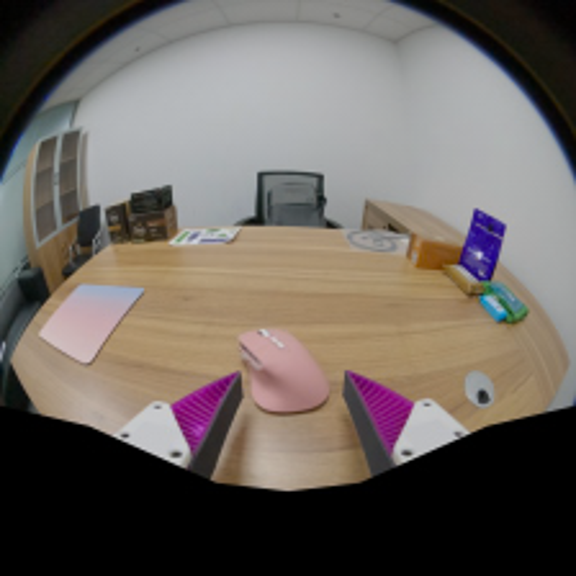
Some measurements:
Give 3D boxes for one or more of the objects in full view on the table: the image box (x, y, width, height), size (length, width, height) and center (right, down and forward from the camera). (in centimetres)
1. pink computer mouse: [239, 329, 90, 82], [10.1, 7.5, 3.7], [-0.7, 8.7, 23.4] cm

